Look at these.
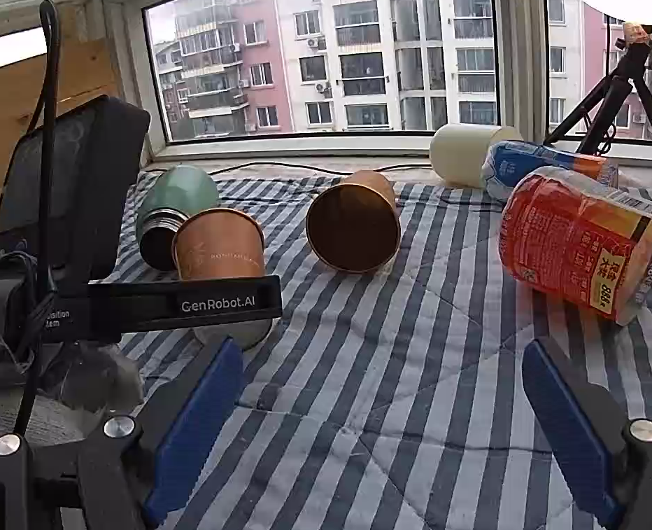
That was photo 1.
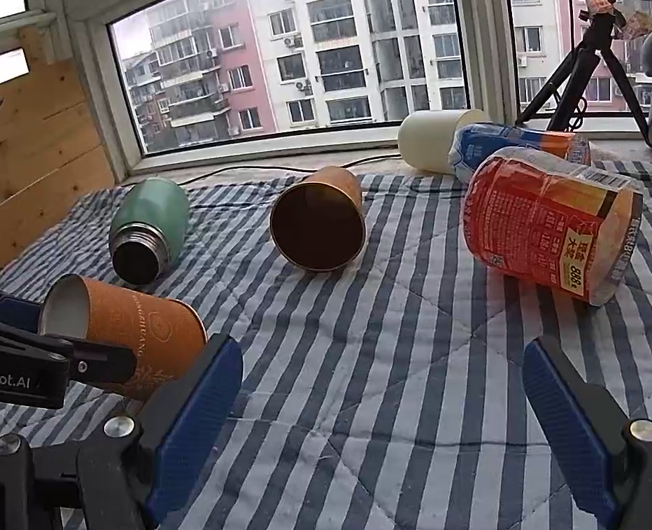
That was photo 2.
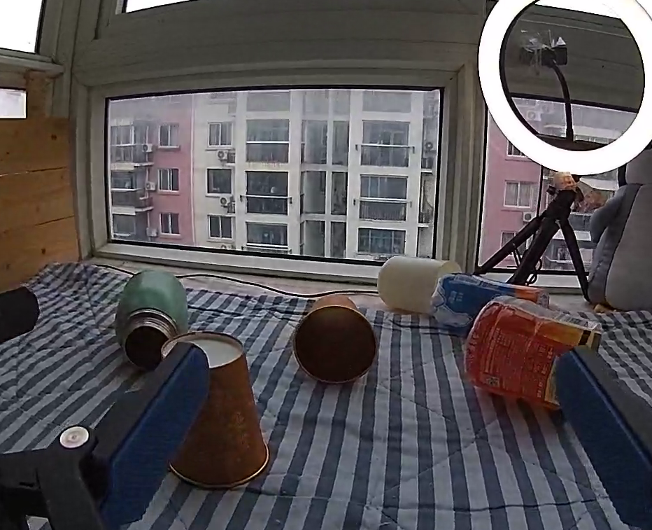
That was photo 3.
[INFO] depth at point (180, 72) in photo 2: 69.5 cm
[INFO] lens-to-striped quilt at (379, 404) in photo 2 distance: 22.2 cm
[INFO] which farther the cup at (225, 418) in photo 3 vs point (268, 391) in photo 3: Point (268, 391) in photo 3
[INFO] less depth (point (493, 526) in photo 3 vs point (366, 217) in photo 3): Point (493, 526) in photo 3
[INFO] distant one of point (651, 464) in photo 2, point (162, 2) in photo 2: Point (162, 2) in photo 2
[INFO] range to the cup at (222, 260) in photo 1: 28.0 cm
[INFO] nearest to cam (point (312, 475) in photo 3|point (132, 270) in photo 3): Point (312, 475) in photo 3
